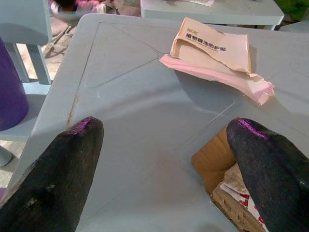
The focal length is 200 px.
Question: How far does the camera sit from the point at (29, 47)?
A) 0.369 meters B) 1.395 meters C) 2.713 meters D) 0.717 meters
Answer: D

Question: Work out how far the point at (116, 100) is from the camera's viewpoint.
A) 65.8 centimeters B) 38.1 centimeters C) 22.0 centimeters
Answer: C

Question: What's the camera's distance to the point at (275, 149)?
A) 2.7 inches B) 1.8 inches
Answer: A

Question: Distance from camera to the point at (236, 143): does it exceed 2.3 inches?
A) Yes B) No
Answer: A

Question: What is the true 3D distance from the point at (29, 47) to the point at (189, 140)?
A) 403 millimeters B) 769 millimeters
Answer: B

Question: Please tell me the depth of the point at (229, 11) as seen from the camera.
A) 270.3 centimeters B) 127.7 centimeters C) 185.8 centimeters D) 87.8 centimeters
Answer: D

